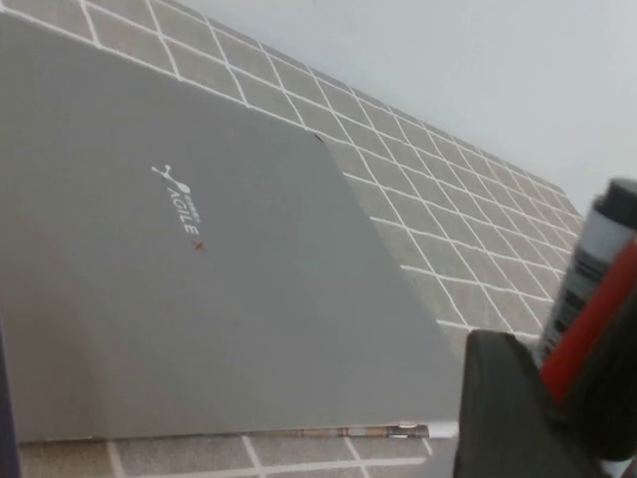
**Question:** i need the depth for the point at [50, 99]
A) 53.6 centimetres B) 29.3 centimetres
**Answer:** B

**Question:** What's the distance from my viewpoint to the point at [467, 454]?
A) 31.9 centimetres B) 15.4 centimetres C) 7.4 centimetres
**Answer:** C

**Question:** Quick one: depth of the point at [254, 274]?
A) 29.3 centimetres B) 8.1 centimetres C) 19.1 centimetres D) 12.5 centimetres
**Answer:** A

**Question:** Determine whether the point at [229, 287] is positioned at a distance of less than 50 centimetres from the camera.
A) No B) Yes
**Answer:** B

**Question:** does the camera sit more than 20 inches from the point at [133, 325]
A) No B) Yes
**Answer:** A

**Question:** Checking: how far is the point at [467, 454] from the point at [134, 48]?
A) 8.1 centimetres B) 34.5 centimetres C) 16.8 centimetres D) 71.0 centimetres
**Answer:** B

